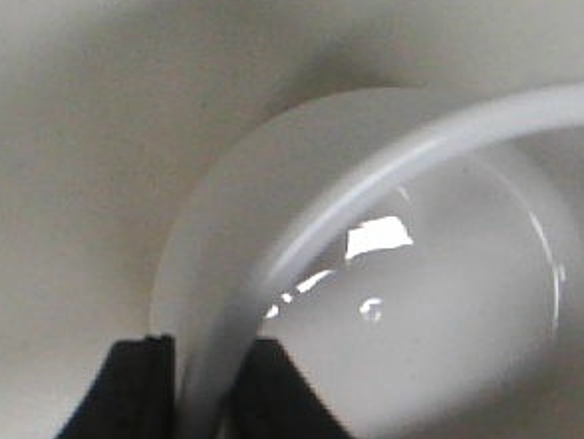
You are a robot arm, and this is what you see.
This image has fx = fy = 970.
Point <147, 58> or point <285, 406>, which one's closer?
The closer one is point <285, 406>.

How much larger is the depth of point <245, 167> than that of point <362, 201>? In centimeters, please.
Depth difference is 7.9 centimetres.

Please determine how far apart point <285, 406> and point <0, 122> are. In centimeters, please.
Around 10.6 centimetres, point to point.

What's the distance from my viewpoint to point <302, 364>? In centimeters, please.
Depth: 19.5 centimetres.

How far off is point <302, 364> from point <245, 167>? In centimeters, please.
Straight line: 4.3 centimetres.

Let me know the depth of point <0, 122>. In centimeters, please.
I'd estimate 18.3 centimetres.

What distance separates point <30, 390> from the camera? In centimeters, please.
That's 18.8 centimetres.

